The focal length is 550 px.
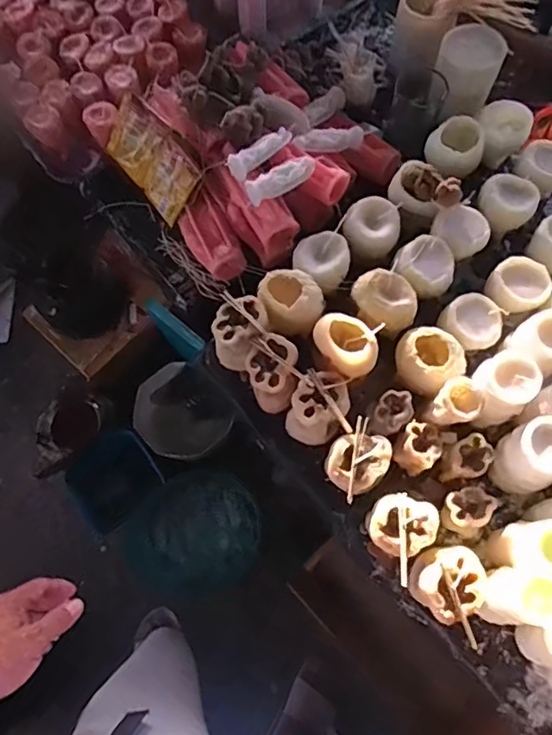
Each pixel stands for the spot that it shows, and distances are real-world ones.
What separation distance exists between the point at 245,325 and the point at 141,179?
304 mm

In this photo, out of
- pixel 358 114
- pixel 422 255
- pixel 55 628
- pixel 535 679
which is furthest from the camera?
pixel 358 114

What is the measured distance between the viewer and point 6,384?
1394mm

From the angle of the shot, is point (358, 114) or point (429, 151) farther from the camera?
point (358, 114)

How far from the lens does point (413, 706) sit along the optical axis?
44.74 inches

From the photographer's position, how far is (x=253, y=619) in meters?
1.224

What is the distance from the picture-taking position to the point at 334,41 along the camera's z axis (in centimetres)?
90.2

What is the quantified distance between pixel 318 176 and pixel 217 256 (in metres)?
0.171

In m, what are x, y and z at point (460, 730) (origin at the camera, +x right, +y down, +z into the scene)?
(0.372, 0.733, 1.105)

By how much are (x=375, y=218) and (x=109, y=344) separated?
30.90 inches

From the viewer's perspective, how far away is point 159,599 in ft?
3.789

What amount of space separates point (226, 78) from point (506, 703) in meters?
0.842

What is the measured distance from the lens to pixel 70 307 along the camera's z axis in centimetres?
124.7

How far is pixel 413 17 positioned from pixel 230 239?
0.440m

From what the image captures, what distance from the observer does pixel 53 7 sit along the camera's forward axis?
889 millimetres

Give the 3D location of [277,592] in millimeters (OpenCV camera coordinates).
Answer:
(3, 503, 1228)

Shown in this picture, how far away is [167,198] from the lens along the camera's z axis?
768 mm

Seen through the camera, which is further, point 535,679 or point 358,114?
point 358,114

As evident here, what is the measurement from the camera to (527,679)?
58.1 centimetres

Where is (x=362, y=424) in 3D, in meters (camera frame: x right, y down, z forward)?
(0.095, 0.063, 0.602)

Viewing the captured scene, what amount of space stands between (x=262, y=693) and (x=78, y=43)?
1.276 m

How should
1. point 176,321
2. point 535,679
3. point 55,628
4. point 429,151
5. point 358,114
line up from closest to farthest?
point 55,628, point 535,679, point 429,151, point 358,114, point 176,321

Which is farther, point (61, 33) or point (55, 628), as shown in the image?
point (61, 33)
